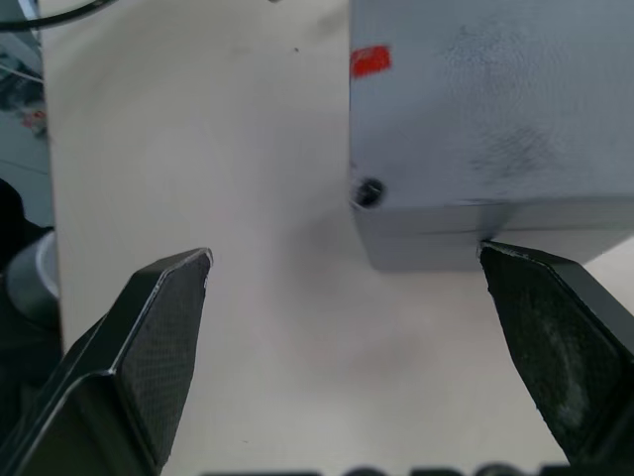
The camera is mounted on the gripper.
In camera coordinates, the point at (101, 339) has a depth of 2.4 inches.
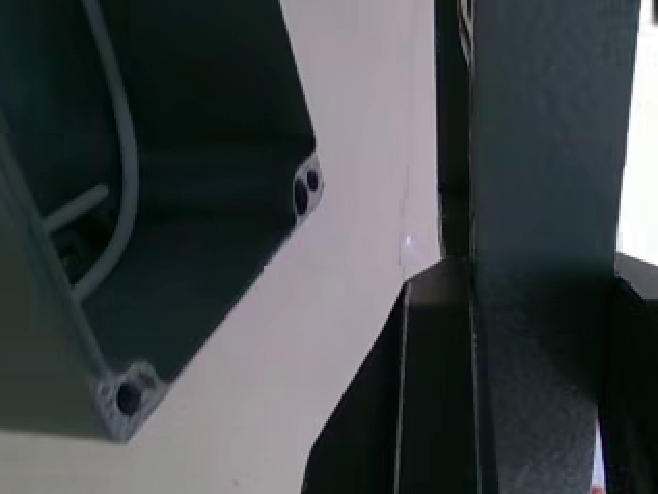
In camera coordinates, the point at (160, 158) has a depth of 7.0 inches.
